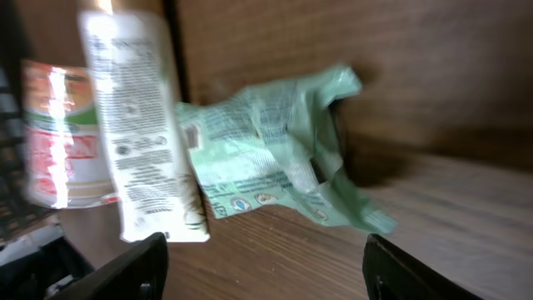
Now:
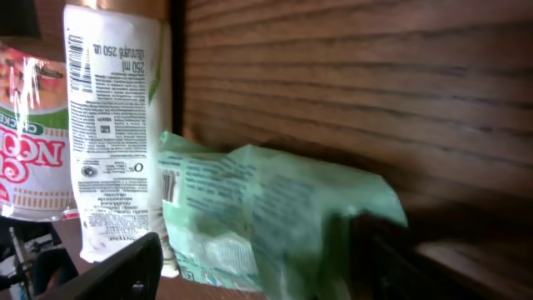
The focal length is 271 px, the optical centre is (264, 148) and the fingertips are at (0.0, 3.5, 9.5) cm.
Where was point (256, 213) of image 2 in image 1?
[262, 117]
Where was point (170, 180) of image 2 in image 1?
[192, 131]
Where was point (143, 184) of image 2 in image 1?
[167, 155]
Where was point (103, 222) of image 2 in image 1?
[140, 196]
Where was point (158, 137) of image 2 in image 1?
[173, 111]
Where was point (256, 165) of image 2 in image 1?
[256, 92]
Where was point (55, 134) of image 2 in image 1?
[88, 130]
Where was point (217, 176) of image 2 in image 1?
[228, 108]
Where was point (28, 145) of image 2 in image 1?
[69, 143]
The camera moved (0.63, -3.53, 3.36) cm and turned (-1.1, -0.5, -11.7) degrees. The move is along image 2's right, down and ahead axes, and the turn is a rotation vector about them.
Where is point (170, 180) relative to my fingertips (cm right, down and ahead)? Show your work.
Same point in image 1: (192, 131)
Lens distortion: small
With the camera's turn undone = (192, 131) rotated by (1.1, 0.5, 11.7) degrees = (200, 112)
Shift in y = 112 - 180 = -68 px
Pixels from centre = 112 - 148 = -36 px
Depth = (focal length × move down - pixels from centre × move ahead) / shift = (271 × (-3.53) - (-36) × 3.36) / (-68) = (-956.63 - (-120.96)) / (-68) = -835.67 / (-68) = 12.3 cm
Right of the camera = (x - centre x) × depth / focal length = (170 - 264) × 12.3 / 271 = -4.3 cm
Down from the camera = (y - centre y) × depth / focal length = (180 - 148) × 12.3 / 271 = 1.5 cm
From the fingertips = (right, down, depth) - fingertips = (-4.3, 1.5, 12.3) - (0.0, 3.5, 9.5) = (-4.3, -2.0, 2.8) cm
Between the fingers? no
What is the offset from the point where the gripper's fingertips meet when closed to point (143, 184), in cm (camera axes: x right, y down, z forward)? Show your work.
Same point in image 1: (167, 155)
Lens distortion: small
With the camera's turn undone = (167, 155) rotated by (1.1, 0.5, 11.7) degrees = (171, 130)
Shift in y = 130 - 184 = -54 px
Pixels from centre = 130 - 148 = -18 px
Depth = (focal length × move down - pixels from centre × move ahead) / shift = (271 × (-3.53) - (-18) × 3.36) / (-54) = (-956.63 - (-60.48)) / (-54) = -896.15 / (-54) = 16.6 cm
Right of the camera = (x - centre x) × depth / focal length = (143 - 264) × 16.6 / 271 = -7.4 cm
Down from the camera = (y - centre y) × depth / focal length = (184 - 148) × 16.6 / 271 = 2.2 cm
From the fingertips = (right, down, depth) - fingertips = (-7.4, 2.2, 16.6) - (0.0, 3.5, 9.5) = (-7.4, -1.3, 7.1) cm
Between the fingers? no
